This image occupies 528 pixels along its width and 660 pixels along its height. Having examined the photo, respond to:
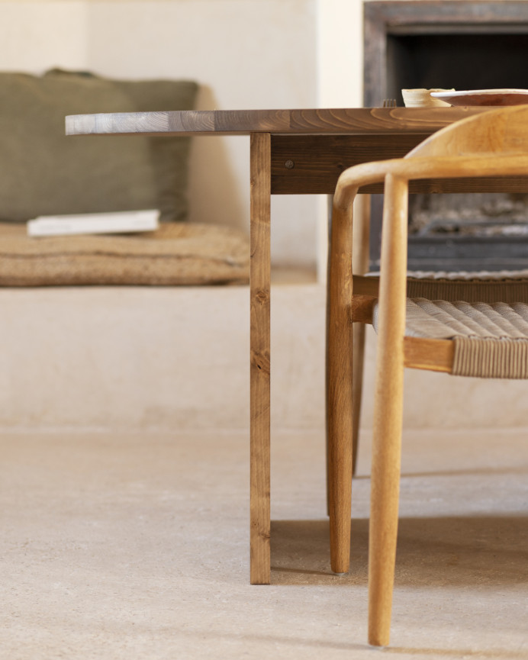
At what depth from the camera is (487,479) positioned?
319 cm

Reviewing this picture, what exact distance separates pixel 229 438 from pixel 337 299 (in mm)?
1680

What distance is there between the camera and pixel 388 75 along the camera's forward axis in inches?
168

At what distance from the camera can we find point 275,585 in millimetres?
2193

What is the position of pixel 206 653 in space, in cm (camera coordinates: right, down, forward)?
(-7, 37, 181)

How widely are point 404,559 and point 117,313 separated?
167 centimetres

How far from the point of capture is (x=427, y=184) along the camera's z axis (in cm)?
249

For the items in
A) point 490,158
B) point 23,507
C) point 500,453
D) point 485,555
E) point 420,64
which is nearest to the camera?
point 490,158

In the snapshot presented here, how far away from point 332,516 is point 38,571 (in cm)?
44

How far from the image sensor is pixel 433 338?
5.80 ft

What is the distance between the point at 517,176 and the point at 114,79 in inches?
105

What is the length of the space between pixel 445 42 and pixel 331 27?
641mm

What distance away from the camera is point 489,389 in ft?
12.9

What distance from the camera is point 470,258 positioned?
432 cm

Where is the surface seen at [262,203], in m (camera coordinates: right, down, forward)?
(0.00, -0.17, 2.14)

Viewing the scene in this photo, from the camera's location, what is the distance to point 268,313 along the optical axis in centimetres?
218

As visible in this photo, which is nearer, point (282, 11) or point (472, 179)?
point (472, 179)

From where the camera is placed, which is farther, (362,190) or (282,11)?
(282,11)

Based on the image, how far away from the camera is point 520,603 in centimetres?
208

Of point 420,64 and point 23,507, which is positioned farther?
point 420,64

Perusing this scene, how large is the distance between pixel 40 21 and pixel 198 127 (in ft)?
10.4

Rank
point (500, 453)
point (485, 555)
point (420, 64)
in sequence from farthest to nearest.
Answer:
point (420, 64)
point (500, 453)
point (485, 555)

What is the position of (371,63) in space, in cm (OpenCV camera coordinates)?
(29, -71, 417)
